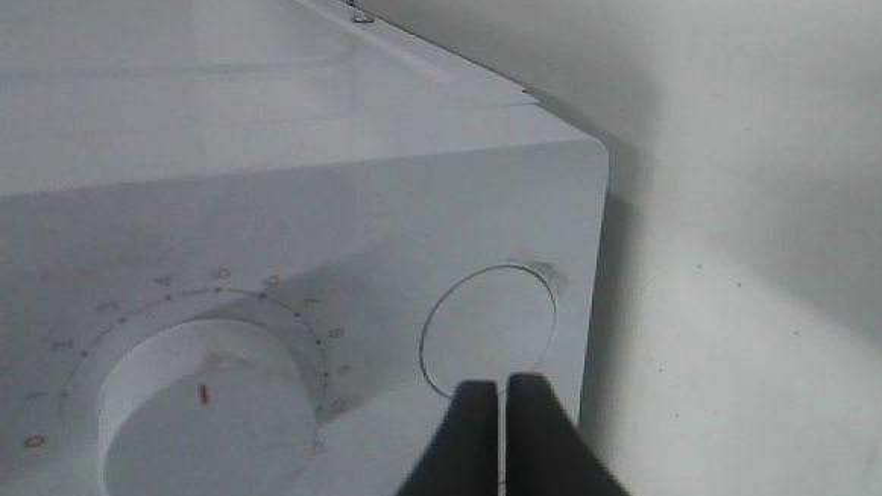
Operator: Is the width of the round button at (489, 326) above 7.5 centimeters? True or false?
Robot: False
